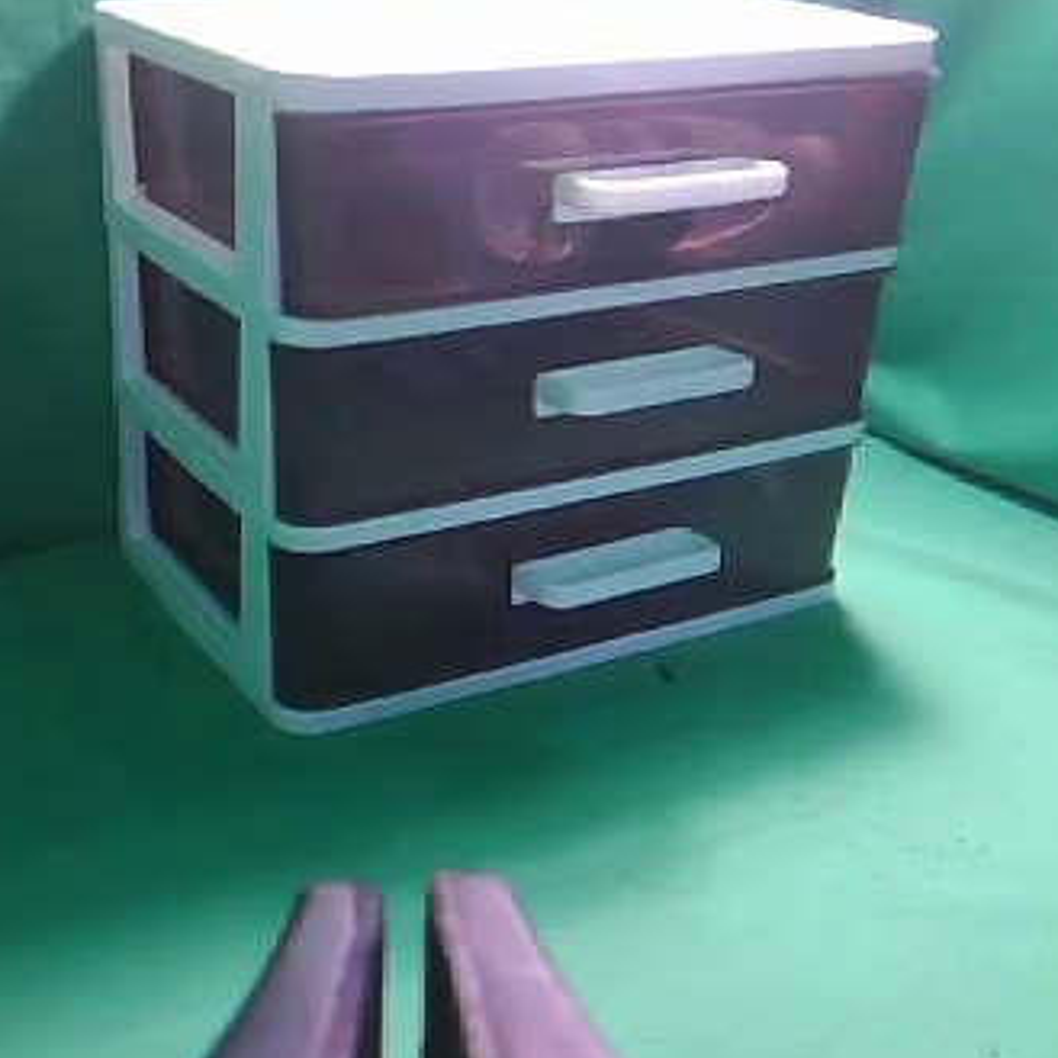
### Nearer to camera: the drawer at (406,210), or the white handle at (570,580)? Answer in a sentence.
Depth-wise, of the drawer at (406,210) and the white handle at (570,580), the nearer is the drawer.

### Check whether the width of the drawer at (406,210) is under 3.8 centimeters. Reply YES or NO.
NO.

